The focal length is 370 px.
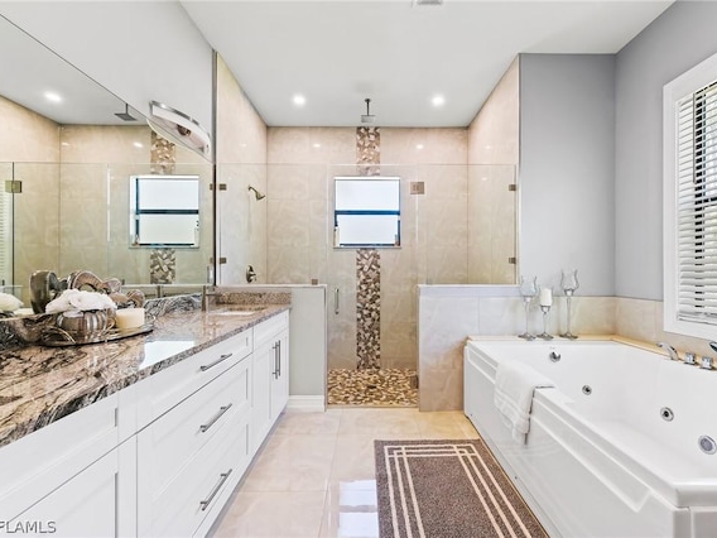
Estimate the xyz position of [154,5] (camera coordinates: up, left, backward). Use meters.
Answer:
(1.50, 1.16, -2.15)

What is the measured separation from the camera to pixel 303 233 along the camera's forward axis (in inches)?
146

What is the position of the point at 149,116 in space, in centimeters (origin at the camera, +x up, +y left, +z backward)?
(87, 119, -217)

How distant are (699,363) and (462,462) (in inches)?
56.0

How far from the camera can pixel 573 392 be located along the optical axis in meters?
2.52

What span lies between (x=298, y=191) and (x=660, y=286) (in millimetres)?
3111

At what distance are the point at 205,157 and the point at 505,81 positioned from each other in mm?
2583

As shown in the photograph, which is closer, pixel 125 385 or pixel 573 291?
pixel 125 385

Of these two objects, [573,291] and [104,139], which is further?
[573,291]

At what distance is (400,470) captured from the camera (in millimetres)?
2113

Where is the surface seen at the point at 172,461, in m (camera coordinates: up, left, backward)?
(-0.63, 0.60, -1.23)

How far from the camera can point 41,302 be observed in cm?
144

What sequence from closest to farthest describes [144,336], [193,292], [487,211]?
[144,336], [193,292], [487,211]

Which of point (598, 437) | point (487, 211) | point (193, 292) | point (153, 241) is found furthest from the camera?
point (487, 211)

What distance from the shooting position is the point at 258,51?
2879 millimetres

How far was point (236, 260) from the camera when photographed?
3.35 meters

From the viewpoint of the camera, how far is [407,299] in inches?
151

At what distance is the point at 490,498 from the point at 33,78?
2.65m

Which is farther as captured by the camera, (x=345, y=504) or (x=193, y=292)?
(x=193, y=292)

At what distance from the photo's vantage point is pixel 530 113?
115 inches

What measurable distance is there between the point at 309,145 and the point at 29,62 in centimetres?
316

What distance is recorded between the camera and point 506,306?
296 centimetres

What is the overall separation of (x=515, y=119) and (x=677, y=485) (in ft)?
9.01
